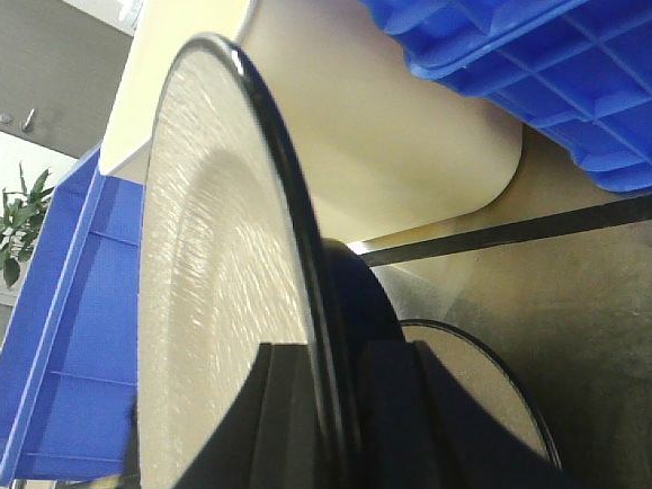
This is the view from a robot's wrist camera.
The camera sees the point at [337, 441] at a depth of 86 mm.
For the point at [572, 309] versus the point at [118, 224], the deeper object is the point at [118, 224].
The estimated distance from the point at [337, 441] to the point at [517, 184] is 332 mm.
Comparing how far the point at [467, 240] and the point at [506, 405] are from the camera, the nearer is the point at [506, 405].
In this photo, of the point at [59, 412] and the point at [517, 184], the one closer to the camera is the point at [517, 184].
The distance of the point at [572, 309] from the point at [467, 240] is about 102 mm.
